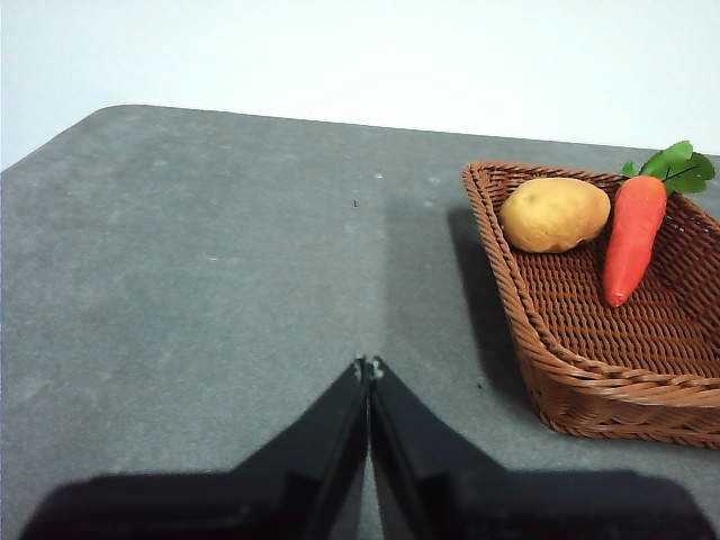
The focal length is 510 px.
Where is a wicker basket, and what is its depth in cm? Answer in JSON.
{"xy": [628, 371], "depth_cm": 23.3}
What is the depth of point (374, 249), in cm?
43.2
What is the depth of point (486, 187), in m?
0.45
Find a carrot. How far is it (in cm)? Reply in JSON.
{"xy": [641, 197], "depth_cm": 41.5}
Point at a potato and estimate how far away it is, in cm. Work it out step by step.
Location: (551, 214)
Opposite edges: (555, 178), (555, 252)
Apparent size = 252 − 178 = 74 px
True size ≈ 6.1 cm
Distance from the camera = focal length × true size ÷ apparent size = 510 × 6.1 ÷ 74 = 42.0 cm
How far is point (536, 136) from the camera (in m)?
0.76
